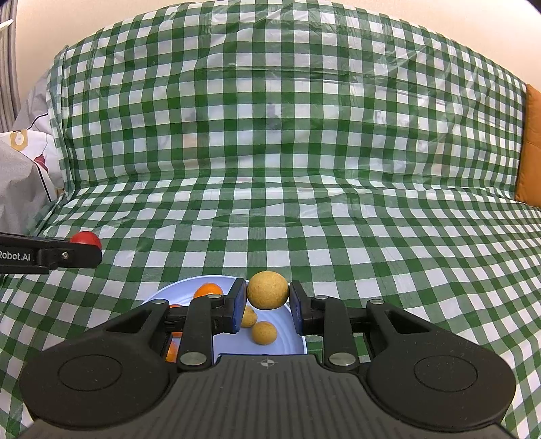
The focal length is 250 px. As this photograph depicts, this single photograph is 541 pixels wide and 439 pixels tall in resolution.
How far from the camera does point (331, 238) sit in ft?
1.330

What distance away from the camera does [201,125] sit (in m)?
0.517

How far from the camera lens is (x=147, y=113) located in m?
0.486

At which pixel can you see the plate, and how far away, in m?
[176,287], 0.299 m

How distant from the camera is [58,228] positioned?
0.400m

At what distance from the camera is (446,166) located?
54.6cm

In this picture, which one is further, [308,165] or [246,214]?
[308,165]

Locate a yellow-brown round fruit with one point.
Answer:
[268,294]

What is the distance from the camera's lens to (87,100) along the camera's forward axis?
17.67 inches

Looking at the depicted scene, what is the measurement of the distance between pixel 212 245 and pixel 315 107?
367 mm

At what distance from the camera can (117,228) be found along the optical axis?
16.43 inches

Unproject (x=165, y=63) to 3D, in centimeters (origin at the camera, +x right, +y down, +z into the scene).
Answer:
(-23.2, -36.6, 45.0)

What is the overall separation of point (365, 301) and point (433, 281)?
12.7 cm

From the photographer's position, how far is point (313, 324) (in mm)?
93

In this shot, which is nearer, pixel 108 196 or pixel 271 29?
pixel 271 29

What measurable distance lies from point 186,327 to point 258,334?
0.203m

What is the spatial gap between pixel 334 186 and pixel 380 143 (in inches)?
6.51

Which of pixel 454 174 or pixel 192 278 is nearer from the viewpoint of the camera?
pixel 192 278

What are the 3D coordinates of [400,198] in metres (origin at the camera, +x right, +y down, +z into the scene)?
(0.289, -0.062, 0.498)
